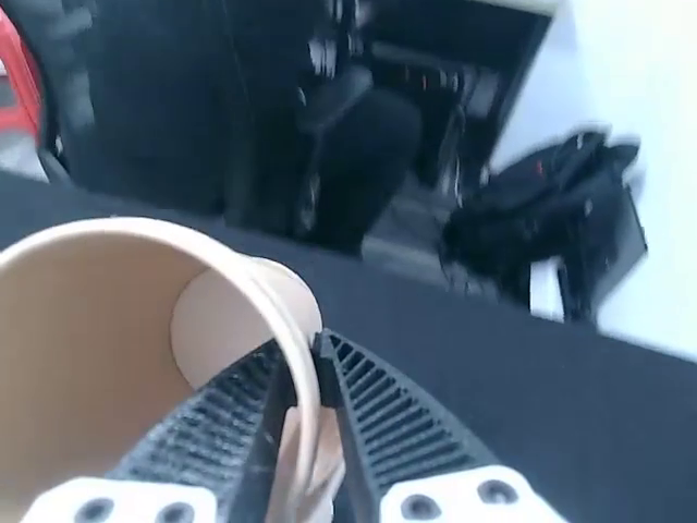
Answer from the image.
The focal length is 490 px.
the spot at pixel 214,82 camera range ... 67.1 cm
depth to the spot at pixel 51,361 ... 15.1 cm
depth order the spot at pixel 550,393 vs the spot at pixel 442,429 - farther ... the spot at pixel 550,393
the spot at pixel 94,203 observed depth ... 44.5 cm
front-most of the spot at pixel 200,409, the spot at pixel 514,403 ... the spot at pixel 200,409
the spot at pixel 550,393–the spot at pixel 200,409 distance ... 33.7 cm
